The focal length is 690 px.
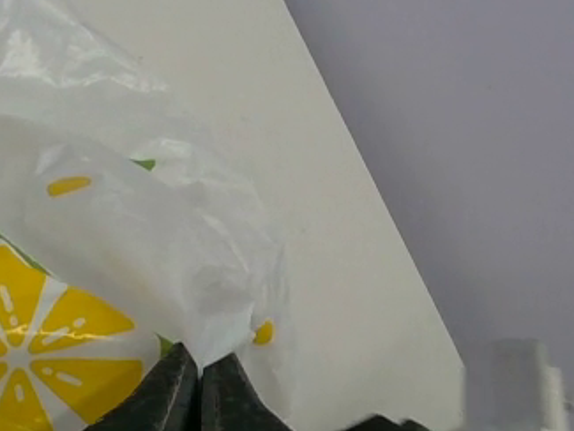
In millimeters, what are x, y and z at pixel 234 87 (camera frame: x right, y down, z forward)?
(-52, -122, 674)

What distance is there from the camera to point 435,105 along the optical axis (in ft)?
2.624

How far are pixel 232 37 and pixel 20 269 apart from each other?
60.1 centimetres

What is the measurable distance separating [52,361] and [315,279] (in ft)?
1.748

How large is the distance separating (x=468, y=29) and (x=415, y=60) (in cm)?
6.5

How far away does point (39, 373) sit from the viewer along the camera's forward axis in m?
0.124

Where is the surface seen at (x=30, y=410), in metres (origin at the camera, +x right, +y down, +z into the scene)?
(-0.047, 0.036, 0.121)

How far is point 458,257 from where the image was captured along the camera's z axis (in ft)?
2.774

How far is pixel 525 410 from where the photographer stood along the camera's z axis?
195mm

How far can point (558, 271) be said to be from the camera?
2.609 feet

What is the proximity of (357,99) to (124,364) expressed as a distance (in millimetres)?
742

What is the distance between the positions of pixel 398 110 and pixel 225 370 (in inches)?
28.67

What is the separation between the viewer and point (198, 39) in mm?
662

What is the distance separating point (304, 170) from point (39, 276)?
1.916ft

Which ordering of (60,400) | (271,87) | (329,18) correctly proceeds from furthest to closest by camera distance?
(329,18), (271,87), (60,400)

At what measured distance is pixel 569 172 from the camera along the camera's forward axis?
757mm

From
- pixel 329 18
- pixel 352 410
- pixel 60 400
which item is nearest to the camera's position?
pixel 60 400

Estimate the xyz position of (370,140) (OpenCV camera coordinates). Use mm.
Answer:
(98, -88, 851)

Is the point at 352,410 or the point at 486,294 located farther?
the point at 486,294

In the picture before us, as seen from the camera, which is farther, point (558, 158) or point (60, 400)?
point (558, 158)

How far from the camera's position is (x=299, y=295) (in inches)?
24.64

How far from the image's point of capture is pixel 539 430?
18.9cm
